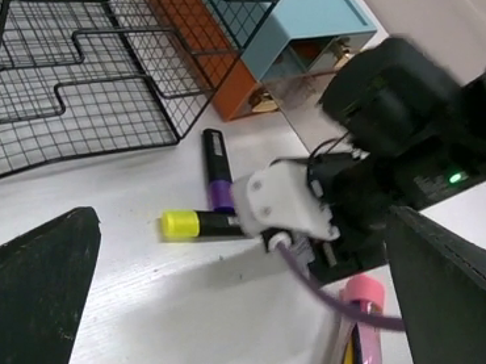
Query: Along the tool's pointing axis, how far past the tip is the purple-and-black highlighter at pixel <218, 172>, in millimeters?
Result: 254 mm
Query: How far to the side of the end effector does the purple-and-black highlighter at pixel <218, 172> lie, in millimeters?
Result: 36 mm left
